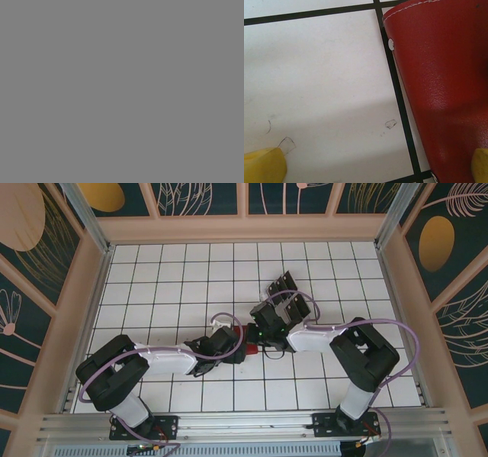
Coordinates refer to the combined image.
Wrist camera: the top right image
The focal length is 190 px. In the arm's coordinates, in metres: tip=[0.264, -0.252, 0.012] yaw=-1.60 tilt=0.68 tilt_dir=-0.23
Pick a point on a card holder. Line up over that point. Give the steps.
Card holder: pixel (448, 91)
Spot straight below the gripper: (375, 155)
Error right in the picture ≈ 0.036 m
Error up in the picture ≈ 0.033 m
Picture right, in the arm's axes = (cos(yaw), sin(yaw)) = (cos(-1.60), sin(-1.60)) = (-0.029, -1.000)
Picture up, in the arm's axes = (-sin(yaw), cos(yaw)) = (1.000, -0.029)
Move = error right × picture right + error up × picture up = 0.036 × (-0.029, -1.000) + 0.033 × (1.000, -0.029) = (0.032, -0.037) m
New position = tip + move = (0.264, -0.252) + (0.032, -0.037) = (0.296, -0.289) m
Length of the move = √(0.032² + (-0.037)²) = 0.049 m
Lined up to begin with (within 0.02 m)? 0.049 ≥ 0.02, so no
